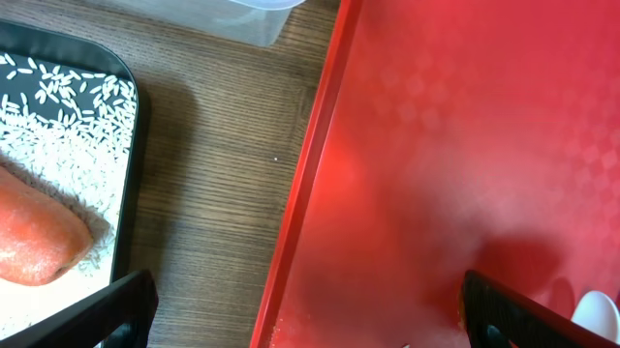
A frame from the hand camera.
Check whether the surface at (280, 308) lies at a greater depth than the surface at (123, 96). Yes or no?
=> Yes
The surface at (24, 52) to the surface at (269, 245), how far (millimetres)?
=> About 170mm
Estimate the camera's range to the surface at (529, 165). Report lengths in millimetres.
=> About 225mm
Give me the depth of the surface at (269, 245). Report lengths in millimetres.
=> About 205mm
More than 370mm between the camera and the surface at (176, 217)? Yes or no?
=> No
